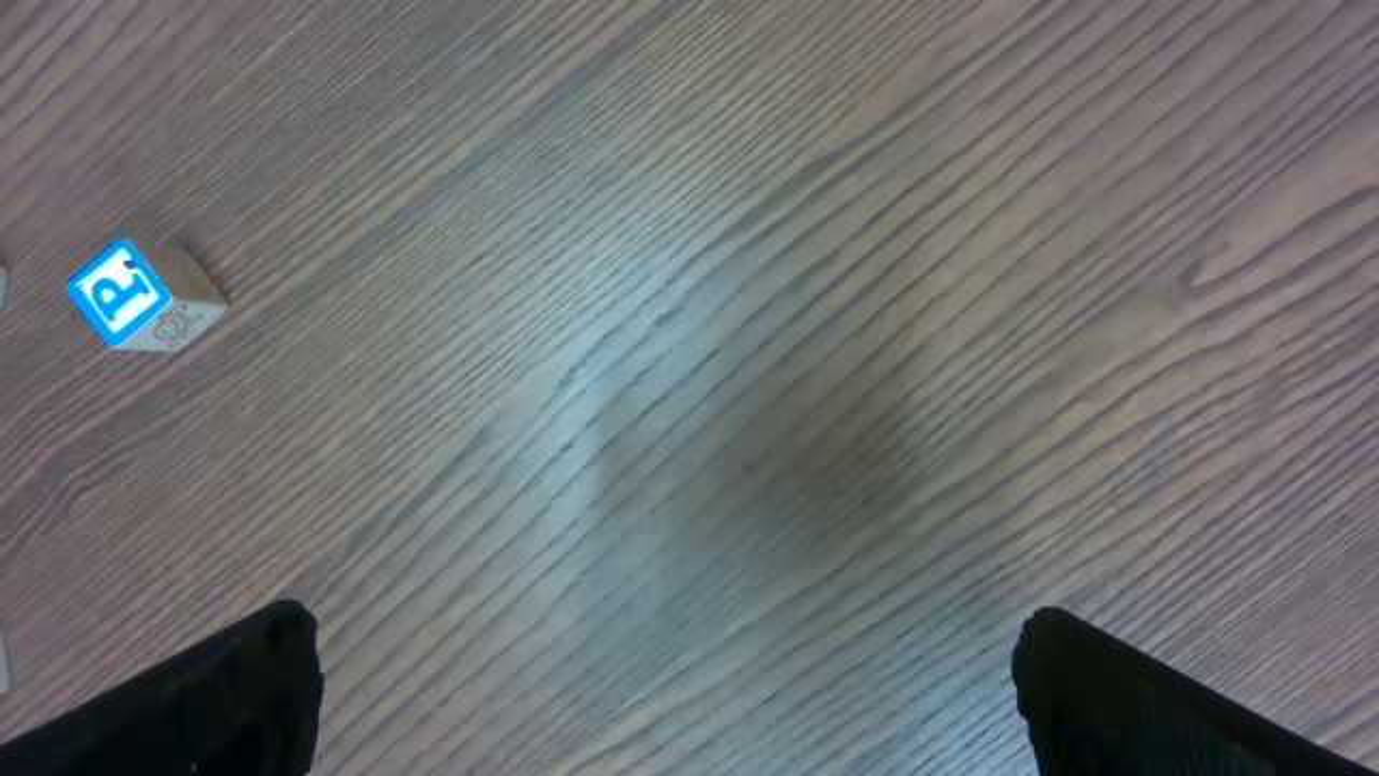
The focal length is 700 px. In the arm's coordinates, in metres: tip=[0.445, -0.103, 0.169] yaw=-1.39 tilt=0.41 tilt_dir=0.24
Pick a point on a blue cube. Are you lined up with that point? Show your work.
Blue cube: at (136, 298)
Where the gripper would land: (697, 467)
Error right in the image ~ -0.201 m
Error up in the image ~ 0.062 m
Image right, in the arm's axes = (cos(yaw), sin(yaw)) = (cos(-1.39), sin(-1.39)) = (0.180, -0.984)
Image up, in the arm's axes = (-sin(yaw), cos(yaw)) = (0.984, 0.180)
Move = error right * image right + error up * image up = -0.201 * (0.180, -0.984) + 0.062 * (0.984, 0.180) = (0.025, 0.209) m
New position = tip + move = (0.445, -0.103) + (0.025, 0.209) = (0.470, 0.106) m
Distance to move = sqrt(0.025**2 + 0.209**2) = 0.210 m
Lined up (within 0.02 m)? 0.210 >= 0.02, so no
